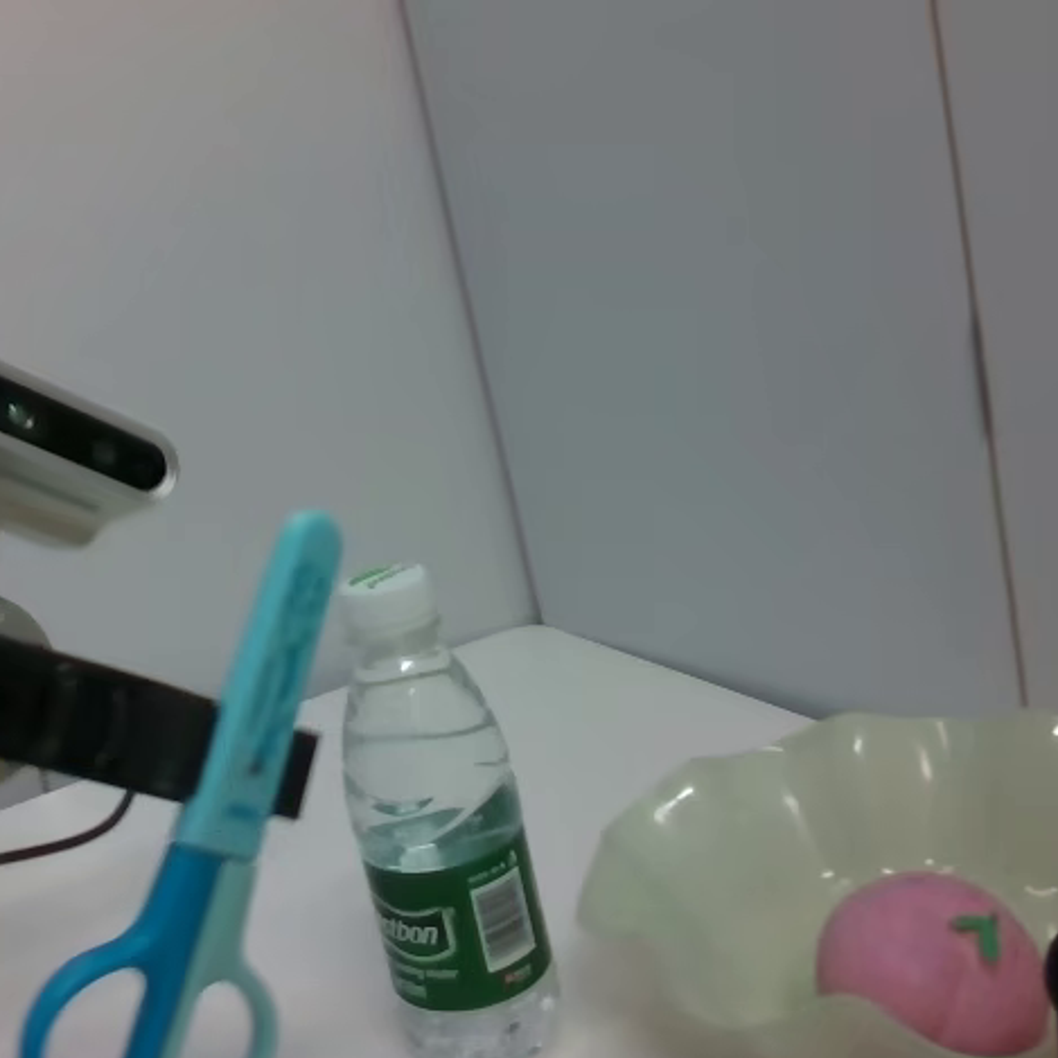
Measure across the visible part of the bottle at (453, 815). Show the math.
Physical span ≈ 5.8 cm
Endpoints: (356, 840), (518, 799)
Apparent span = √((518 - 356)² + (840 - 799)²) = 167 px
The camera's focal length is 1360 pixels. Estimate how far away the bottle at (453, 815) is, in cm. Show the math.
Distance from the camera = focal length · physical span / apparent span = 1360 · 5.8 / 167 = 47.2 cm
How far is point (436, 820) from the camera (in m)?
0.461
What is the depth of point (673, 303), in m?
0.718
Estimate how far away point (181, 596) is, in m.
0.898
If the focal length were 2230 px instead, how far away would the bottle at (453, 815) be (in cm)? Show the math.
Distance from the camera = focal length · physical span / apparent span = 2230 · 5.8 / 167 = 77.4 cm
